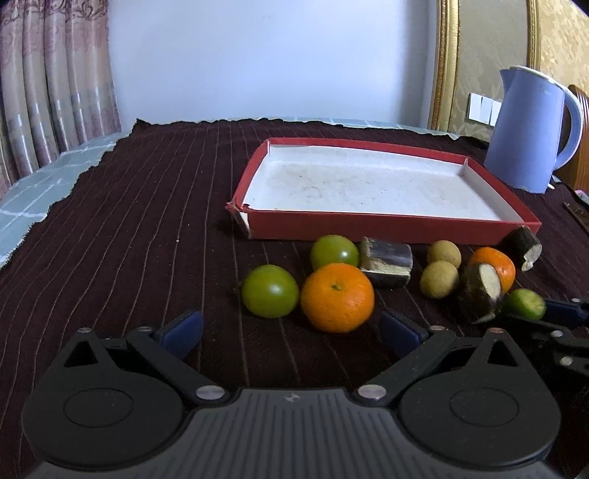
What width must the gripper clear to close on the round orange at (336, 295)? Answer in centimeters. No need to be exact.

4 cm

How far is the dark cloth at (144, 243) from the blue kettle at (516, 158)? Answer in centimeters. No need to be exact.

57 cm

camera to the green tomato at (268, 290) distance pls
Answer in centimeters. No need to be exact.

16 cm

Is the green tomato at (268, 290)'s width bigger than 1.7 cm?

Yes

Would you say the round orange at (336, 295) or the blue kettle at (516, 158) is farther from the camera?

The blue kettle

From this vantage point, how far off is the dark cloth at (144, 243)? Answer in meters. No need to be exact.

0.22 m

